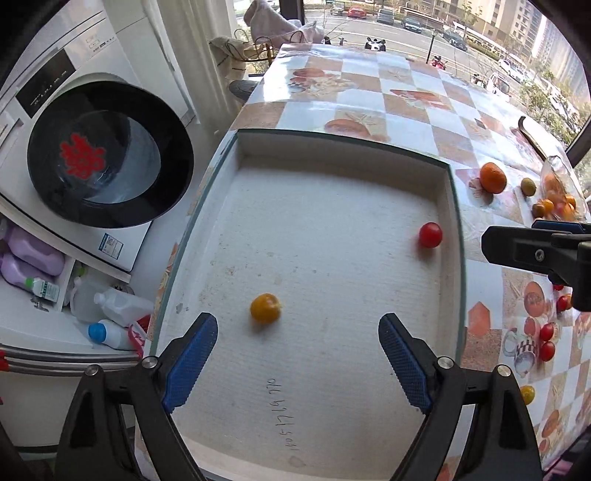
Q: With a barrier placed midway between the red cherry tomato at [429, 234] and the orange at [265, 308], which side of it in the image, left or right, would the arm reach to grab the orange at [265, 308]?
A: Left.
Q: If the gripper were directly over the red cherry tomato at [429, 234] but should be over the orange at [265, 308], which way should it shift to correct the error, right or left?
A: Left.
